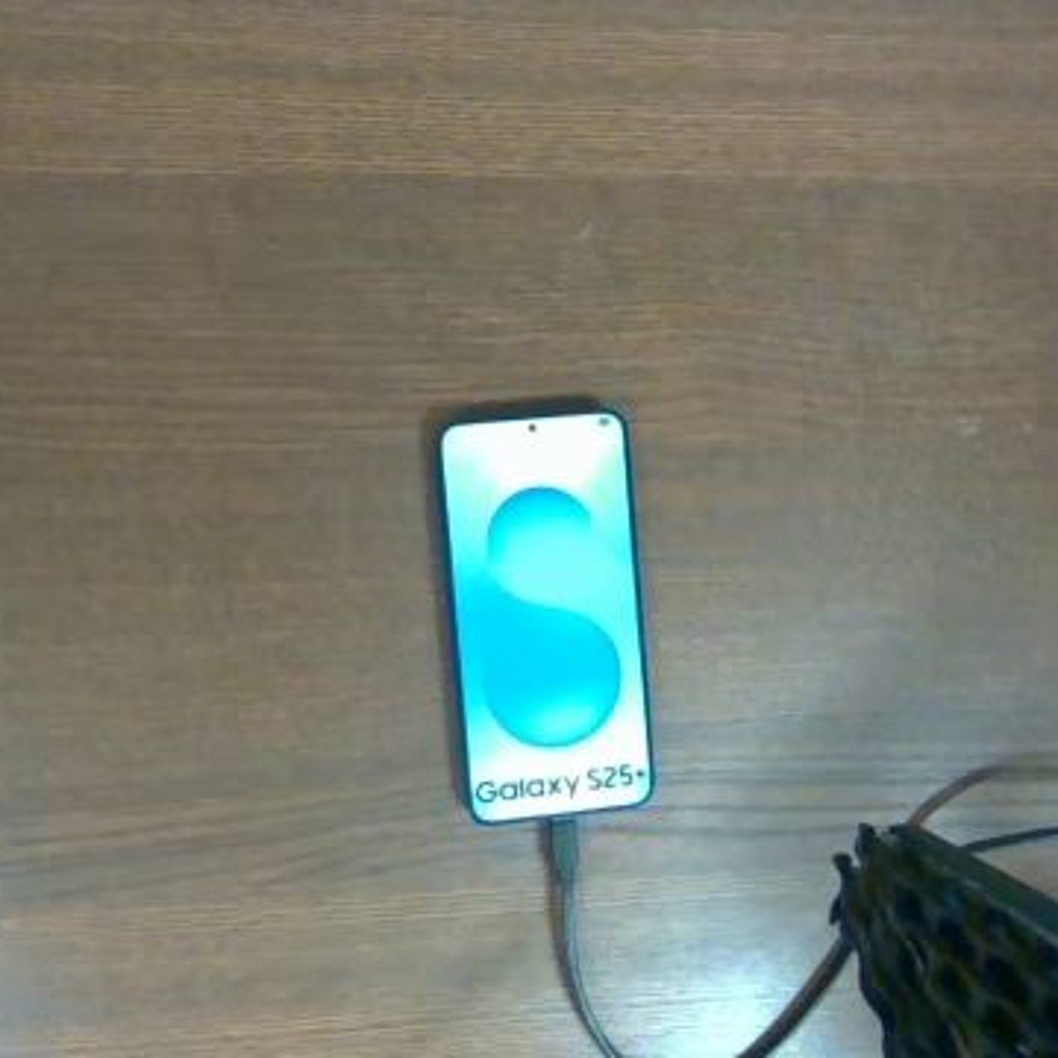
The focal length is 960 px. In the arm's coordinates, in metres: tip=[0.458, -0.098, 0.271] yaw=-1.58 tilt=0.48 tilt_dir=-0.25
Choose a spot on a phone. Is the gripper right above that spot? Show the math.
Phone: pixel (533, 468)
Spot straight below the gripper: (336, 622)
Offset right in the image: about 0.075 m
Offset up in the image: about 0.061 m
Image right, in the arm's axes = (cos(yaw), sin(yaw)) = (cos(-1.58), sin(-1.58)) = (-0.009, -1.000)
Image up, in the arm's axes = (-sin(yaw), cos(yaw)) = (1.000, -0.009)
Move = offset right * image right + offset up * image up = 0.075 * (-0.009, -1.000) + 0.061 * (1.000, -0.009) = (0.060, -0.076) m
Target = tip + move = (0.458, -0.098) + (0.060, -0.076) = (0.518, -0.174) m
Distance to move = sqrt(0.060^2 + (-0.076)^2) = 0.097 m
Lined up (within 0.02 m)? 0.097 >= 0.02, so no
